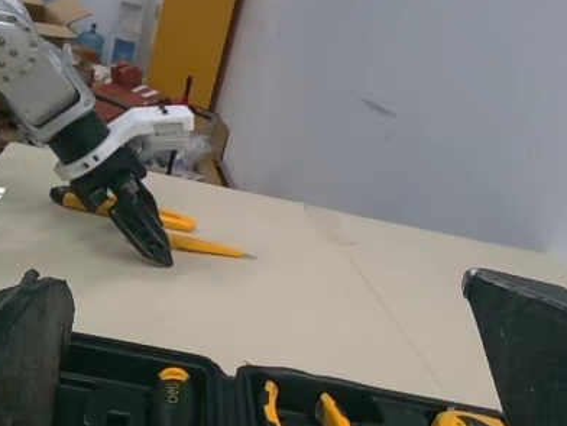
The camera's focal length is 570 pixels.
farther target (point (194, 289), point (10, 161)): Point (10, 161).
point (142, 206) camera depth: 454 millimetres.
true distance point (9, 322) to point (522, 297): 72 millimetres.
